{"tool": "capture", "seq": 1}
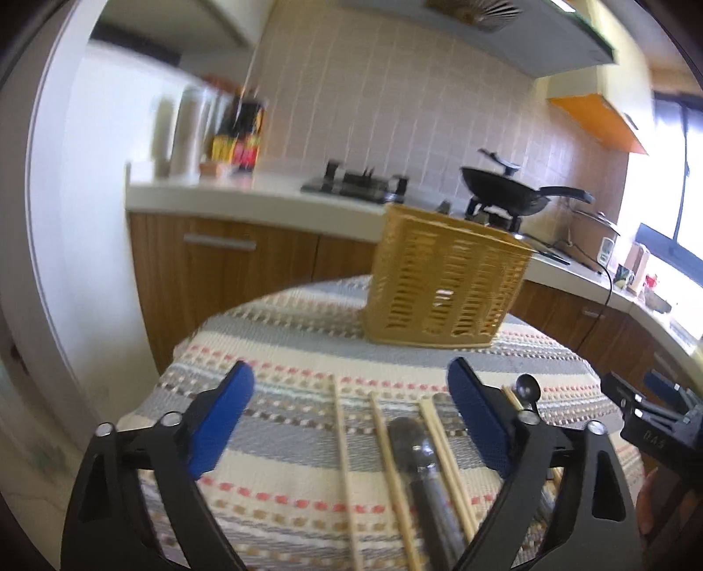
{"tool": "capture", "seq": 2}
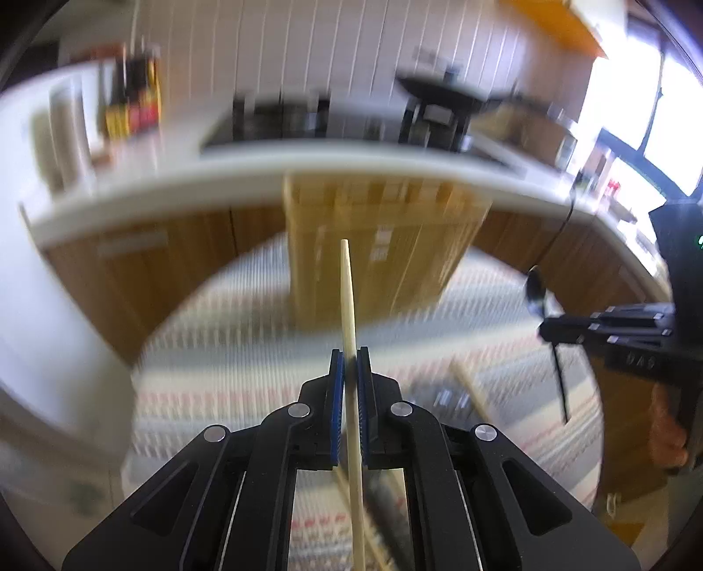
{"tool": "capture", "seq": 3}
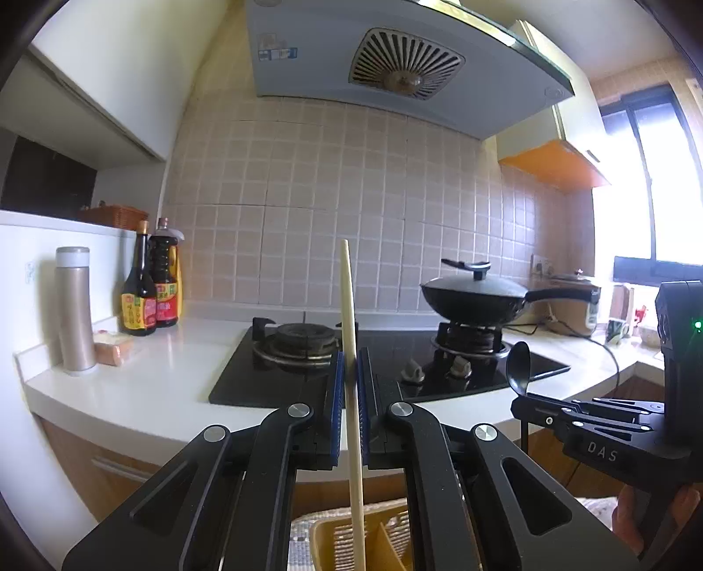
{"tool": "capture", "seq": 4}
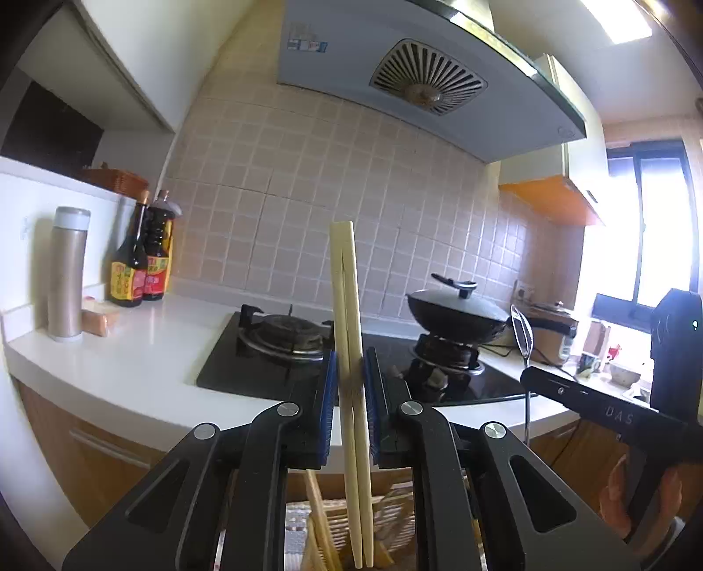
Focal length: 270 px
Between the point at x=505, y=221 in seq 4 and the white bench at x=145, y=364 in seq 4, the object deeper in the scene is the point at x=505, y=221 in seq 4.
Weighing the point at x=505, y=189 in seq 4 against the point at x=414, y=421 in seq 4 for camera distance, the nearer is the point at x=414, y=421 in seq 4.
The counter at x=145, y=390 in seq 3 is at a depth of 0.285 meters.
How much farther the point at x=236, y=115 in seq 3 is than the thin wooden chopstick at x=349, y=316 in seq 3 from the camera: 0.570 meters.
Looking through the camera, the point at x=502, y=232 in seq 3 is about 0.961 meters away.
